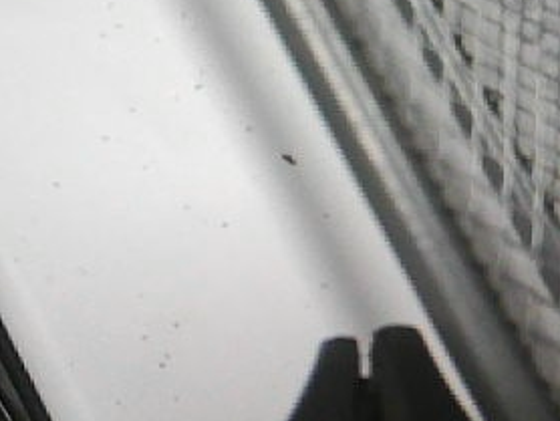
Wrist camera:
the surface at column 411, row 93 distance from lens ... 0.19 m
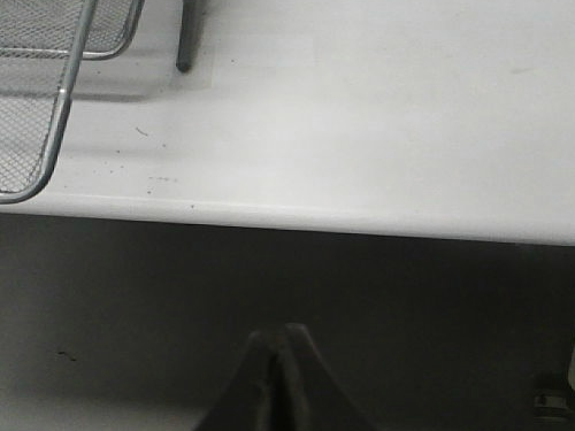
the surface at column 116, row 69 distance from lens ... 0.43 m
